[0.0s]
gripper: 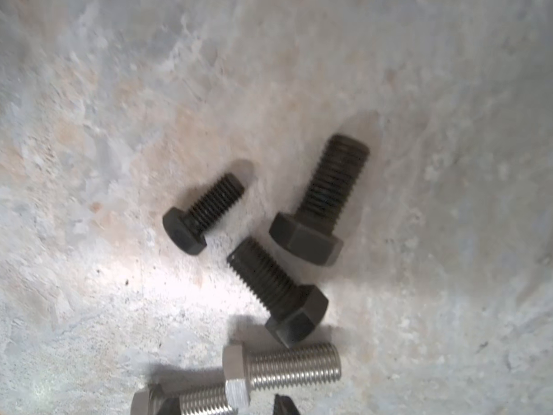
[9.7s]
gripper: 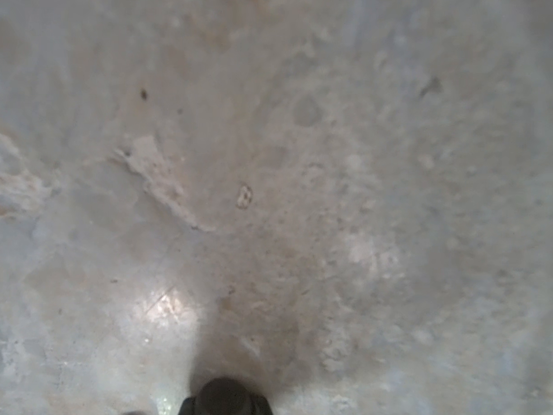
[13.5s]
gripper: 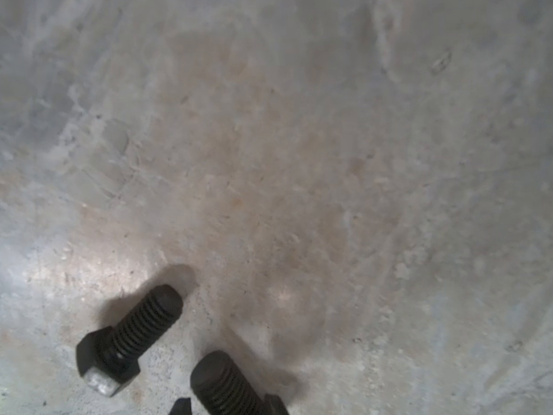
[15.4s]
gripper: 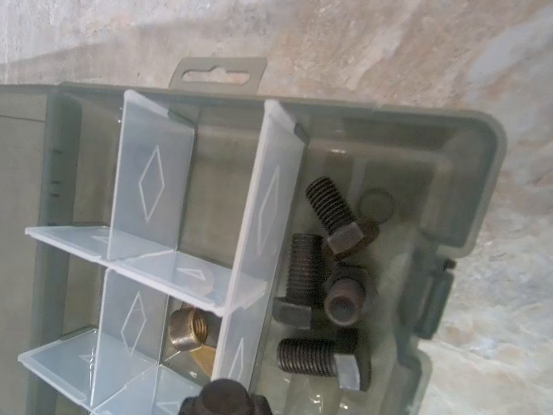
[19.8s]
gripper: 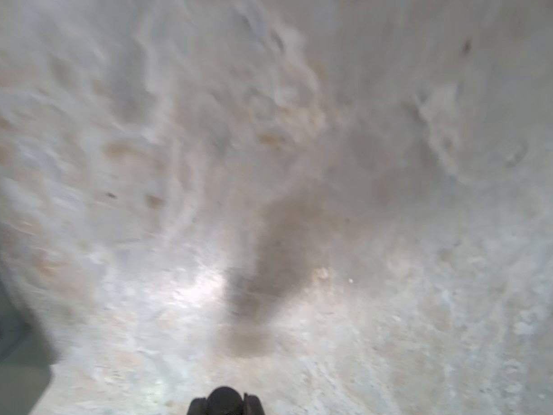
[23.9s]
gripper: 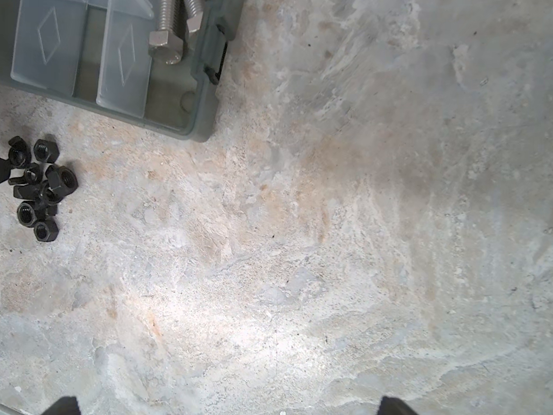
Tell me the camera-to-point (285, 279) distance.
9 in
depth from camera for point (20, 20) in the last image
7 in
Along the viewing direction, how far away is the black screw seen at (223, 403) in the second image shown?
3 in
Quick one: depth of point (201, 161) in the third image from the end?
7 in
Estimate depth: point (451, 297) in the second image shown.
3 in
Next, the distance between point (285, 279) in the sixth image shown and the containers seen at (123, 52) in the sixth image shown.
7 in
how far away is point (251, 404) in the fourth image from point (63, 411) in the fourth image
8 in
